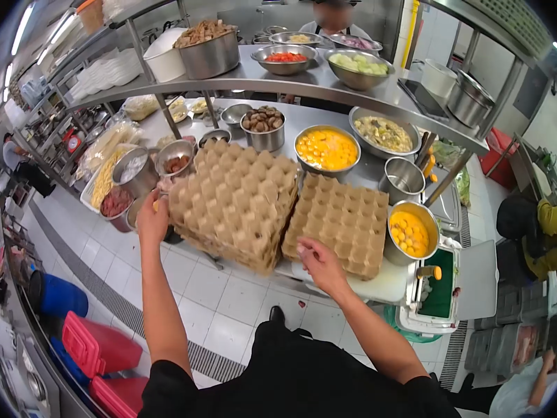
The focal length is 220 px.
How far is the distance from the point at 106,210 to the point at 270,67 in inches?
31.51

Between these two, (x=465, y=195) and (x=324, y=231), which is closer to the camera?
(x=324, y=231)

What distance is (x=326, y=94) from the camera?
0.70 metres

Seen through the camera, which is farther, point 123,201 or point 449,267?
point 449,267

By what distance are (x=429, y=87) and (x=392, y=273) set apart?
59.8cm

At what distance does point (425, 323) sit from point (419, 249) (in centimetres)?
41.7

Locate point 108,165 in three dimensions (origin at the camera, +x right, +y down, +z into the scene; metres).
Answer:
(-0.845, -0.226, 0.808)

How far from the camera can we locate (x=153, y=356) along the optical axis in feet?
0.93

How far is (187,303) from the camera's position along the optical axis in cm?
141.3

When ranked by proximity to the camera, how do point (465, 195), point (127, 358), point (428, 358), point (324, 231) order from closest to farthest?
point (324, 231), point (127, 358), point (428, 358), point (465, 195)

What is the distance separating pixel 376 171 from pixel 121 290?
2.04 metres

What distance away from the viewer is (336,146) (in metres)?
0.76

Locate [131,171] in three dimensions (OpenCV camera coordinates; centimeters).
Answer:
(-56.2, -14.8, 67.5)

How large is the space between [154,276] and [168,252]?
1437 millimetres

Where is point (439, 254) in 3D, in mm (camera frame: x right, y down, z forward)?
(882, 240, 911)

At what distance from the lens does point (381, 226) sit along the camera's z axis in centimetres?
61.5

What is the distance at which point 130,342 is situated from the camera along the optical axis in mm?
981

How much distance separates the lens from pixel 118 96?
0.96 meters

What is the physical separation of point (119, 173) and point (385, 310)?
1267 mm

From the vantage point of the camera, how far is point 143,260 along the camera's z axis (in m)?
0.37

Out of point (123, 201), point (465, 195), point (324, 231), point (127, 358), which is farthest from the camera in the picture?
point (465, 195)

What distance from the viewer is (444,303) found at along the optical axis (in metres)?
0.74
